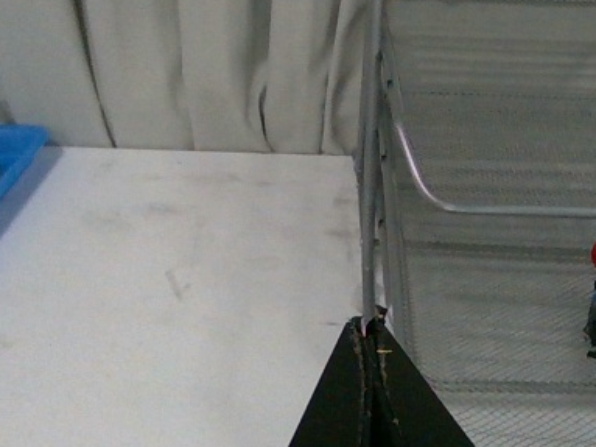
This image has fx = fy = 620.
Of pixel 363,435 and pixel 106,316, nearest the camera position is pixel 363,435.
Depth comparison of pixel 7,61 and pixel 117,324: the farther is pixel 7,61.
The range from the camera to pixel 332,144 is 70 centimetres.
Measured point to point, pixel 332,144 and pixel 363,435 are 63 centimetres apart.
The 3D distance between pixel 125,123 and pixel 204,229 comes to 18 centimetres.
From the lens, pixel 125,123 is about 69 centimetres away.
